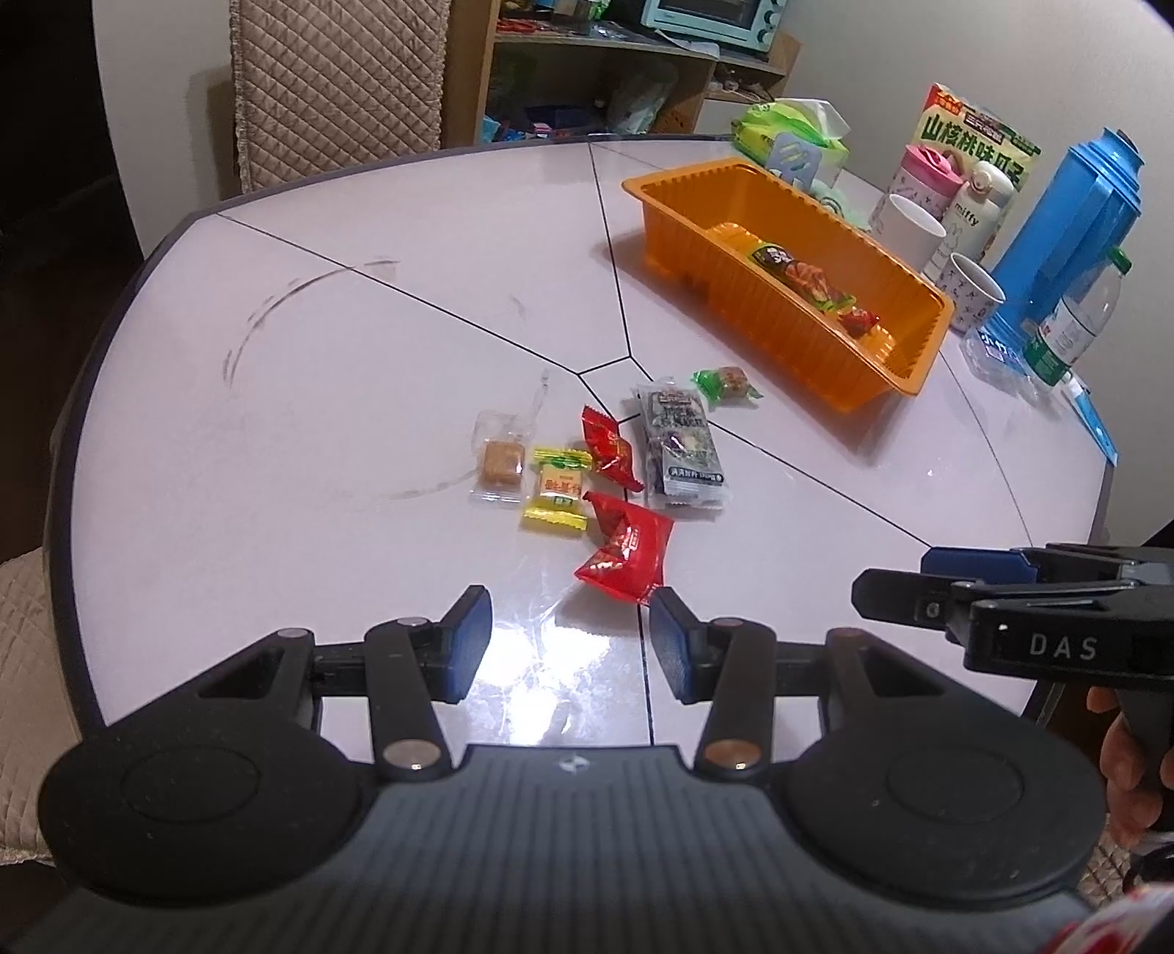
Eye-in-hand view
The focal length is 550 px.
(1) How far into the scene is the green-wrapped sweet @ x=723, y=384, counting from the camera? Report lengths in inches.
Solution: Looks like 13.9 in.
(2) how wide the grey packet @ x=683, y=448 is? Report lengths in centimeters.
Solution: The grey packet @ x=683, y=448: about 4.0 cm.
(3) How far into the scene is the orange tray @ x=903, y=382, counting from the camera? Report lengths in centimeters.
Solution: The orange tray @ x=903, y=382 sits about 31.8 cm away.
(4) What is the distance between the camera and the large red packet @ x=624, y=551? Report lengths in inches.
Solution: Approximately 9.8 in.
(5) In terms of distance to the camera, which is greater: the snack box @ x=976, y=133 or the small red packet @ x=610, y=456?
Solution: The snack box is further away.
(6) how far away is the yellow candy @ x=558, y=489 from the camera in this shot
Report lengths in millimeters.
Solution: Roughly 286 mm from the viewpoint.
